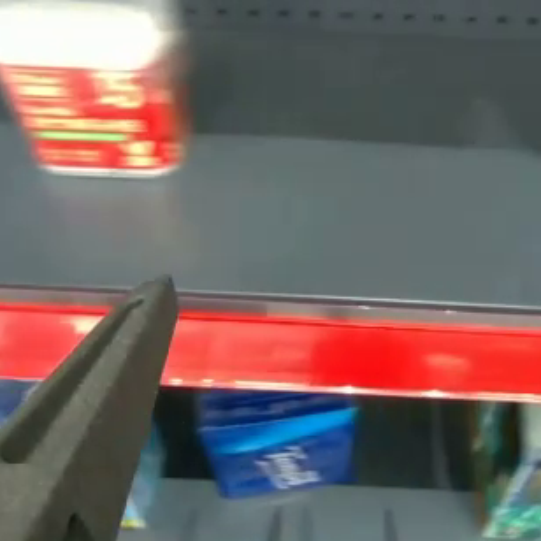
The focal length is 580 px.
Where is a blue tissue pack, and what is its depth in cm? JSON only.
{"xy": [278, 436], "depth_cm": 53.8}
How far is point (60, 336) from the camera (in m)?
0.27
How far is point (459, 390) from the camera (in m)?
0.27
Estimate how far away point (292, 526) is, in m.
0.61
